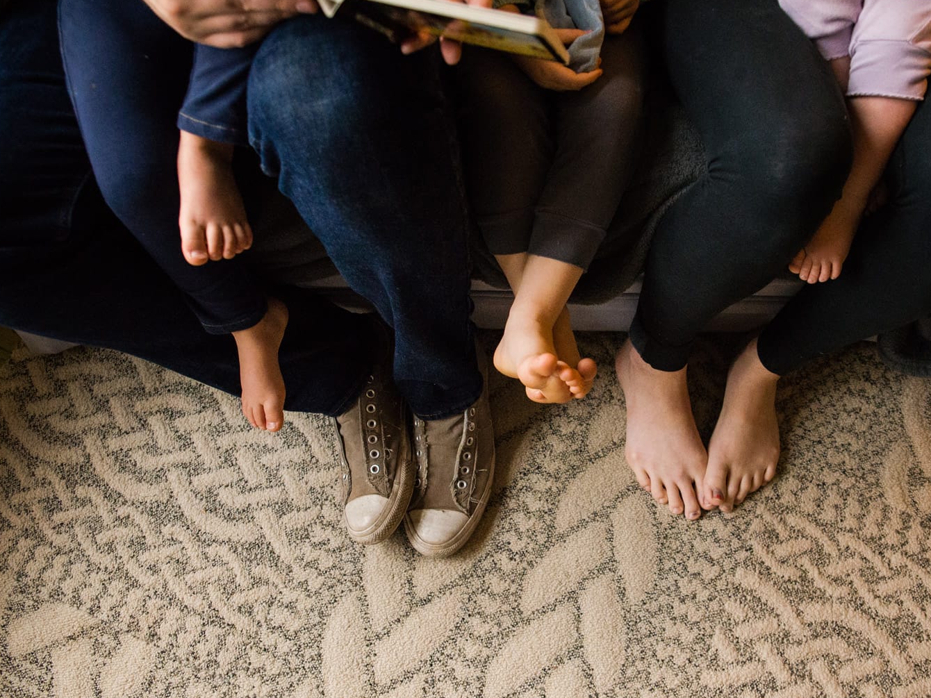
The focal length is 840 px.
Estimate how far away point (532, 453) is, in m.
1.24
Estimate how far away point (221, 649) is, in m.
1.09
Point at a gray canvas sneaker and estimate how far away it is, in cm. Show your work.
Pixel: (451, 478)
Endpoints: (431, 556), (483, 366)
Size in pixels = √((483 − 431)² + (556 − 366)²) = 197 px
Actual size ≈ 27.3 cm
Depth = focal length × actual size / size in pixels = 840 × 27.3 / 197 = 116.4 cm
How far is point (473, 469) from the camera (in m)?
1.16
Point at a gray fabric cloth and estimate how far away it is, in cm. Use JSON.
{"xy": [570, 7], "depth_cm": 91.5}
